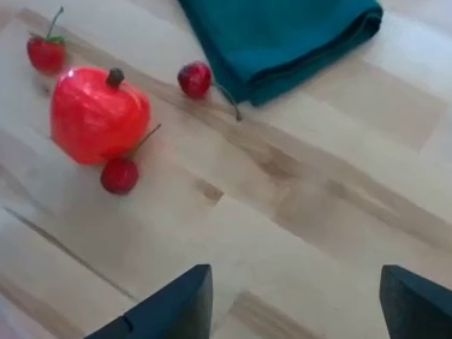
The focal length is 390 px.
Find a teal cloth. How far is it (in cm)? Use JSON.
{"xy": [269, 40], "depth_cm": 26.8}
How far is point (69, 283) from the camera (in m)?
0.245
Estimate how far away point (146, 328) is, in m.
0.068
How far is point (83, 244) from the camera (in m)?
0.251
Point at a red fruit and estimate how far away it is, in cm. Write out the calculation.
Pixel: (120, 170)
Opposite edges: (101, 176), (138, 176)
Apparent size = 138 − 101 = 37 px
True size ≈ 2.3 cm
Distance = focal length × true size ÷ apparent size = 390 × 2.3 ÷ 37 = 24.2 cm
